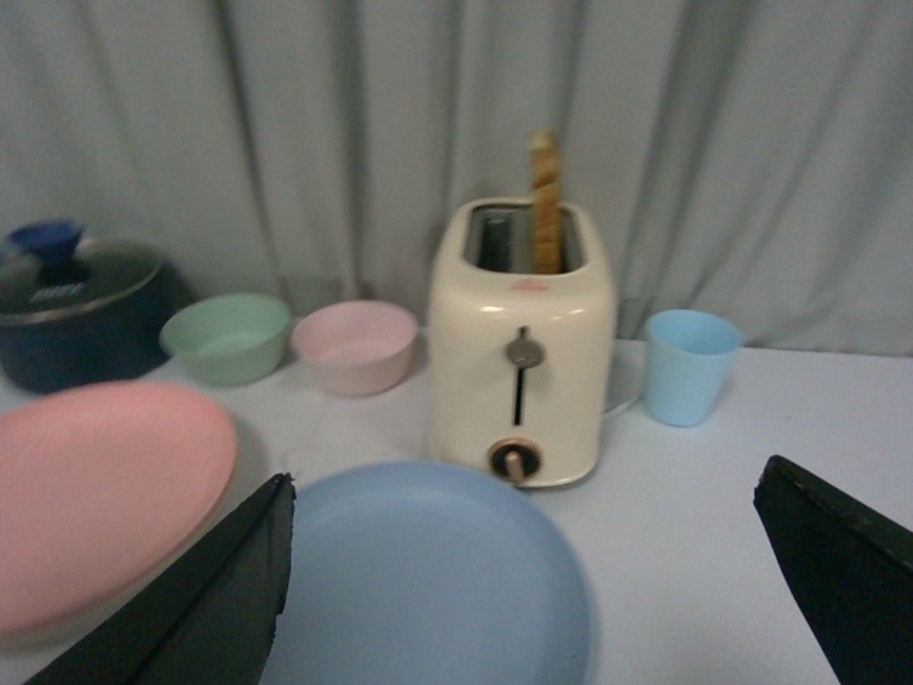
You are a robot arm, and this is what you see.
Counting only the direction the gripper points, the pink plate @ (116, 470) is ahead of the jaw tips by 0.252 metres.
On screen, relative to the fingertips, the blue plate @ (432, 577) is lower.
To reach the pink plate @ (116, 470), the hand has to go left.
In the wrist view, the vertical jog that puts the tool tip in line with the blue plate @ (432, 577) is 0.238 metres down.
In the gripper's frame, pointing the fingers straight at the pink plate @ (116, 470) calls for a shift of 0.271 metres left and 0.228 metres down.
